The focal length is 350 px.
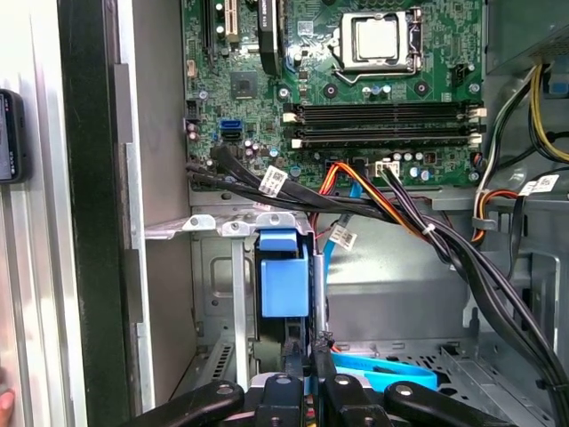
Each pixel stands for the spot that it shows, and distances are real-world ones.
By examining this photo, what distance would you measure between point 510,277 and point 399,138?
0.415 feet

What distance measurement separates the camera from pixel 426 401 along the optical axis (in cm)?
10.3

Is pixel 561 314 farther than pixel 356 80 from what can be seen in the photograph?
No

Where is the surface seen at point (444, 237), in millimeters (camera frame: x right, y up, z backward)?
(111, -14, -243)

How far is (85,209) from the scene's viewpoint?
0.139m

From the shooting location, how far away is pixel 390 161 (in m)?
0.285

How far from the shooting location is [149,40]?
213mm

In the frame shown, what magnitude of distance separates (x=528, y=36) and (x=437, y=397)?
0.260 metres

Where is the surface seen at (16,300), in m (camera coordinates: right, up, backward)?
(-0.250, -0.077, -0.324)

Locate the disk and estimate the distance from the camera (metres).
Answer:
[286, 285], 0.158 metres

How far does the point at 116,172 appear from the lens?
13.9cm

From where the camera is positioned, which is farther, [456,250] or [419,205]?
[419,205]

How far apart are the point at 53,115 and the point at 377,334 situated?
1.151ft

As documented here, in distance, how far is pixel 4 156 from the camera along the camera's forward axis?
299mm

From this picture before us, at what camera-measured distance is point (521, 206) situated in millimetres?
230

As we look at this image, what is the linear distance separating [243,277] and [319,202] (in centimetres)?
9.0

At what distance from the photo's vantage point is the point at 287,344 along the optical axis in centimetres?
16.4

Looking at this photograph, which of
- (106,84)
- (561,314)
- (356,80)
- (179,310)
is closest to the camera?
(106,84)
